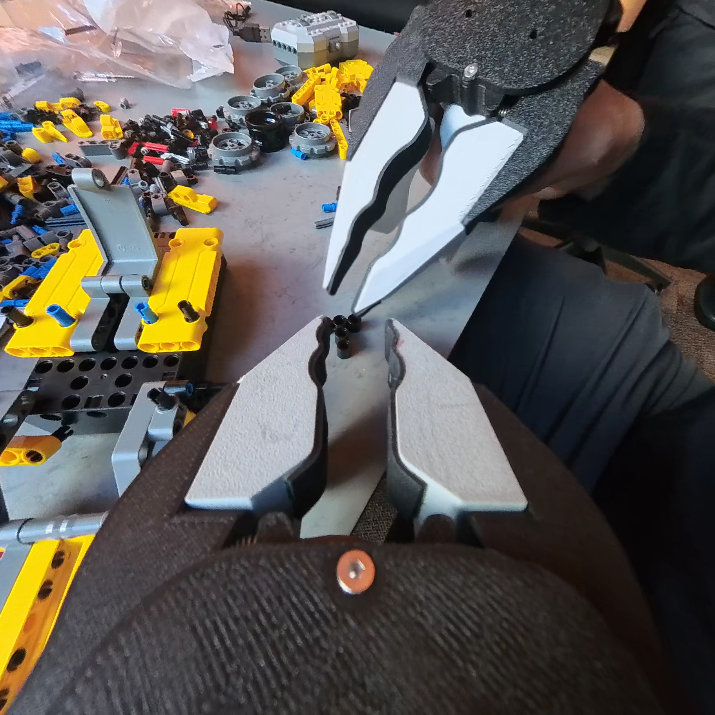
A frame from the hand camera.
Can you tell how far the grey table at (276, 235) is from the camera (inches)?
8.4
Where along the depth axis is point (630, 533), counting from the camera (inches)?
6.7
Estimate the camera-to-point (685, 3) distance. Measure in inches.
22.5
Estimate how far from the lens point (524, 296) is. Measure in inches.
10.7
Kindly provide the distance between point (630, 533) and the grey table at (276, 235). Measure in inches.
10.7
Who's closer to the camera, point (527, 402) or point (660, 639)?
point (660, 639)
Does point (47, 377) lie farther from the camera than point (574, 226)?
No.
